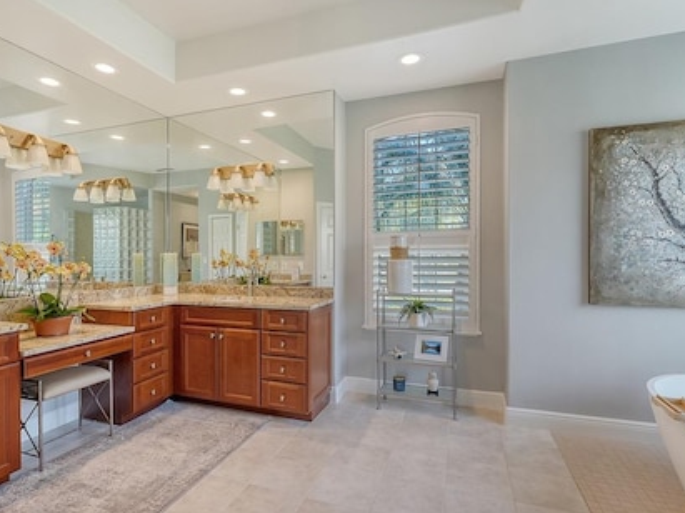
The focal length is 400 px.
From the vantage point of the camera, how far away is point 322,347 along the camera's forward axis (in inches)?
134

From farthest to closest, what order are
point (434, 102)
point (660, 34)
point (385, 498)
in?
1. point (434, 102)
2. point (660, 34)
3. point (385, 498)

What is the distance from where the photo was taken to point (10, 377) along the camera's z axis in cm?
204

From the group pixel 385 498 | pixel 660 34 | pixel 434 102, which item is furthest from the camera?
pixel 434 102

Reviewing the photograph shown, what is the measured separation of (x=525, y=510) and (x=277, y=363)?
6.03 feet

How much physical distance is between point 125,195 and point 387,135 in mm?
2575

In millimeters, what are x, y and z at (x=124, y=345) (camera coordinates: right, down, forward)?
(-1640, 665, 2802)

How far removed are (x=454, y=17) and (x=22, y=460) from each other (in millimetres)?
3887

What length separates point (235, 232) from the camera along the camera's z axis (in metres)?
3.84

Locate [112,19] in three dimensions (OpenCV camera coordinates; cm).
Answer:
(-153, -156, 247)

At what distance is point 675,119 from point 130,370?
425 centimetres

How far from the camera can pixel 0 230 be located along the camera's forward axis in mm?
2531

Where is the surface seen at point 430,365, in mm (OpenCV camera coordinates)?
(722, 927, 3435)

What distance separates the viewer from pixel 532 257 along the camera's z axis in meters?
3.11

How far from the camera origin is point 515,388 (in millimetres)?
3160

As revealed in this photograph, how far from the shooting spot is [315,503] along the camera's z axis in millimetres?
2084

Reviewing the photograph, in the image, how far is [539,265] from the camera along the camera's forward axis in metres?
3.10

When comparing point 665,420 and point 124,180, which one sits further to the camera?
point 124,180

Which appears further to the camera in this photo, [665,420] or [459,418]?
[459,418]

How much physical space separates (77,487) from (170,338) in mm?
1356

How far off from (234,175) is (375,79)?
1600 mm

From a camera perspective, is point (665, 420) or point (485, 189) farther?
point (485, 189)

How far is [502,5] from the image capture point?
245 cm
